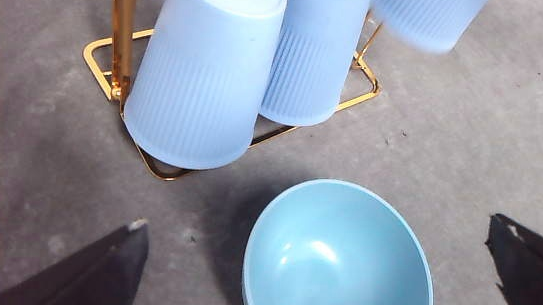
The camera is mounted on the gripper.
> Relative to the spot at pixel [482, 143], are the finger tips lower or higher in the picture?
Lower
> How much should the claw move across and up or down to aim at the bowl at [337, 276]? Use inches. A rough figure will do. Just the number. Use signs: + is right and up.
[0, -5]
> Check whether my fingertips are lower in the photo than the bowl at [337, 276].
No
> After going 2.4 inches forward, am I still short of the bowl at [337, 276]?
Yes
